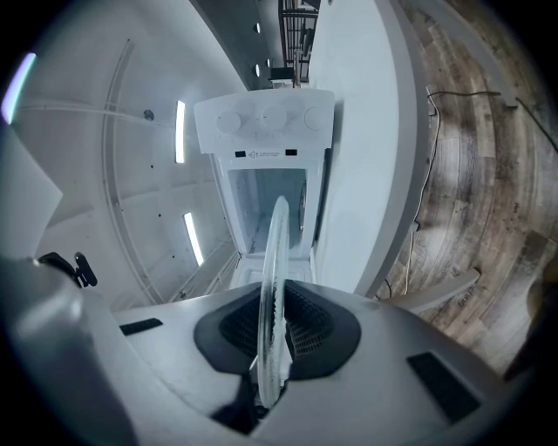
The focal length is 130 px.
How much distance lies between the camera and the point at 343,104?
0.159 m

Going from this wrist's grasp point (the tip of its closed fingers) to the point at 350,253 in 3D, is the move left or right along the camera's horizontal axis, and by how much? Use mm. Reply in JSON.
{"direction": "right", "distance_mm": 110}

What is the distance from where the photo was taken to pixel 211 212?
428.6 centimetres

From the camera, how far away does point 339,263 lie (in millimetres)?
220

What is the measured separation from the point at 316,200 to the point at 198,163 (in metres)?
4.445

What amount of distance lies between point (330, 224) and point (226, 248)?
478.7cm

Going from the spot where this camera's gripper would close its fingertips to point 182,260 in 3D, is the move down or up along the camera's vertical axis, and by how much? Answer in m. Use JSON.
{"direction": "down", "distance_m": 1.047}

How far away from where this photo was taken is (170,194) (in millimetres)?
2682

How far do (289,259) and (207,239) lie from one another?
14.574 ft

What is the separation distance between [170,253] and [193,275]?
33.78 inches

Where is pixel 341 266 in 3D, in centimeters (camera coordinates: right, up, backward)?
(10.5, -8.3, -21.1)

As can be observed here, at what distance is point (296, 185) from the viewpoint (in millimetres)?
544

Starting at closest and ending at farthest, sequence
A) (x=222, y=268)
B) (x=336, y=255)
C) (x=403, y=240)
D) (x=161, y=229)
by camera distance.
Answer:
1. (x=403, y=240)
2. (x=336, y=255)
3. (x=161, y=229)
4. (x=222, y=268)

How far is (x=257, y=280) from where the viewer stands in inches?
14.85

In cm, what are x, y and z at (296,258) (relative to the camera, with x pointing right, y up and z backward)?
(5.1, -12.6, -41.5)

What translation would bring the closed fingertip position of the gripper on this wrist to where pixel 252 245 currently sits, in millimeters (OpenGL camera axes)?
(-95, -40, -356)

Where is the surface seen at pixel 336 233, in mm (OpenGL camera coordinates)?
(108, -27, -246)

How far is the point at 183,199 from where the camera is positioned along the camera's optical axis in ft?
10.200

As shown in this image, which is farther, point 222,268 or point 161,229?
point 222,268

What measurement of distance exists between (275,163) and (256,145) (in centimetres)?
5.8

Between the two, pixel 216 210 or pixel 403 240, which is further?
pixel 216 210

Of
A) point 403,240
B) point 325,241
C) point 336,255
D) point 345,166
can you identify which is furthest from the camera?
point 325,241

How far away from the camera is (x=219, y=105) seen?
16.5 centimetres

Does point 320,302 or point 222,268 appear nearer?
point 320,302

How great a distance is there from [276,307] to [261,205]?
0.532m

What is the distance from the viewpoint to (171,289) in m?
2.506

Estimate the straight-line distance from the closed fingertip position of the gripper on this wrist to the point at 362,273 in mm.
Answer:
113
